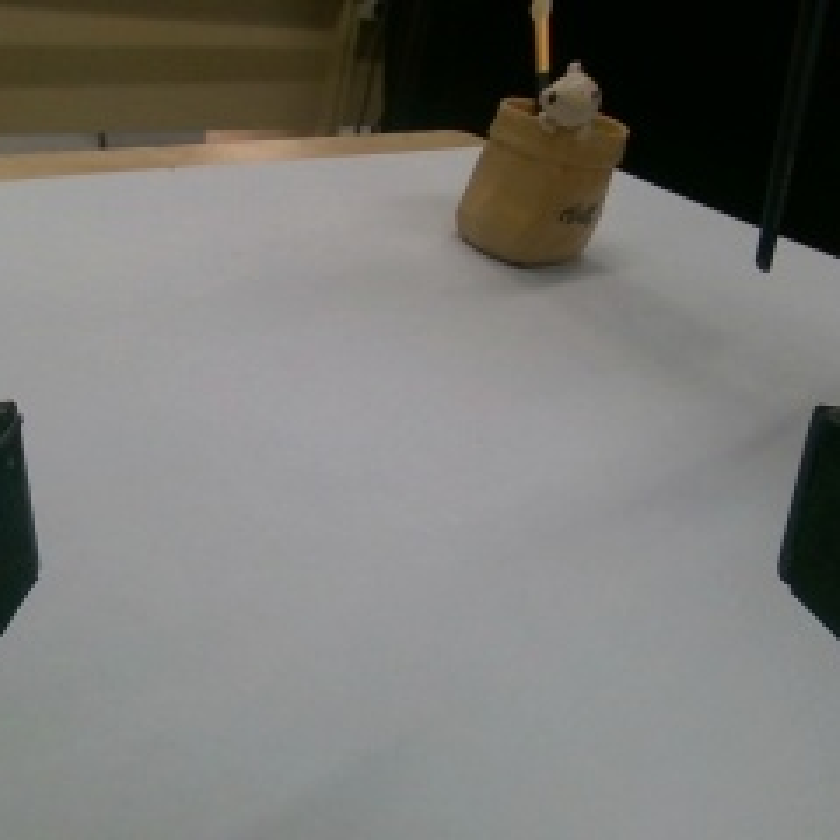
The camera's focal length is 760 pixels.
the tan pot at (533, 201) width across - 7.3 cm
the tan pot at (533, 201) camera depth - 40.8 cm
